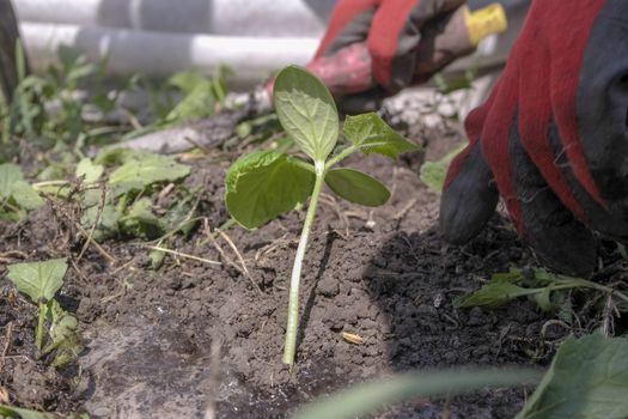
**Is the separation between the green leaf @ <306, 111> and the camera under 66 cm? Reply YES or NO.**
YES

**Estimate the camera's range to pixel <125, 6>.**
around 84.1 cm

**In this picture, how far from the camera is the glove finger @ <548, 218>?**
around 49.6 cm

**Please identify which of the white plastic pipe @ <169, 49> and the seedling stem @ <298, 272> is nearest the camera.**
the seedling stem

